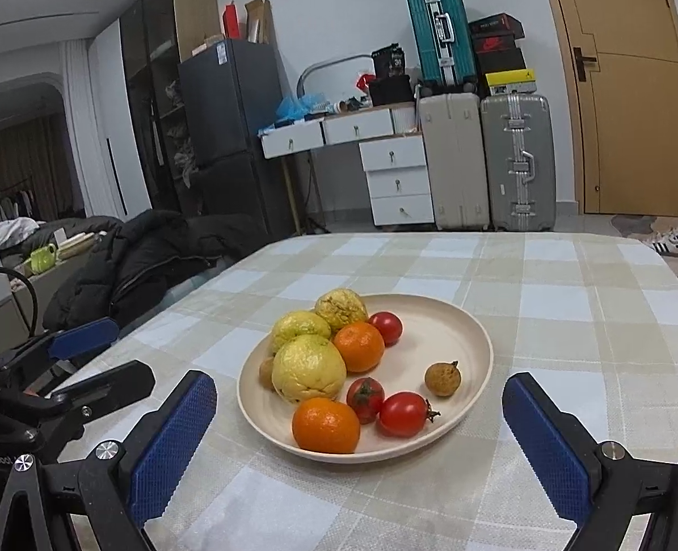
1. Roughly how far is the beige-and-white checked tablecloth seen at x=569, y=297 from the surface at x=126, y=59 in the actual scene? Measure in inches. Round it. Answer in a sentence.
From the beige-and-white checked tablecloth seen at x=569, y=297 to the surface at x=126, y=59 it is 158 in.
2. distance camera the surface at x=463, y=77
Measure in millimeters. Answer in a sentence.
The range from the camera to the surface at x=463, y=77 is 1624 mm.
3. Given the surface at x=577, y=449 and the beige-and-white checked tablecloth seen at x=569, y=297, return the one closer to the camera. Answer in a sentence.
When the surface at x=577, y=449 and the beige-and-white checked tablecloth seen at x=569, y=297 are compared by distance to the camera, the closer is the surface at x=577, y=449.
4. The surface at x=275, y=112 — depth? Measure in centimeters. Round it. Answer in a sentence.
The camera is separated from the surface at x=275, y=112 by 261 cm.
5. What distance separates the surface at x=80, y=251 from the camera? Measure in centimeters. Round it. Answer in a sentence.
The surface at x=80, y=251 lies at roughly 118 cm from the camera.
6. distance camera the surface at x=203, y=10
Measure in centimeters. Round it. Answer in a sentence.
The range from the camera to the surface at x=203, y=10 is 235 cm.
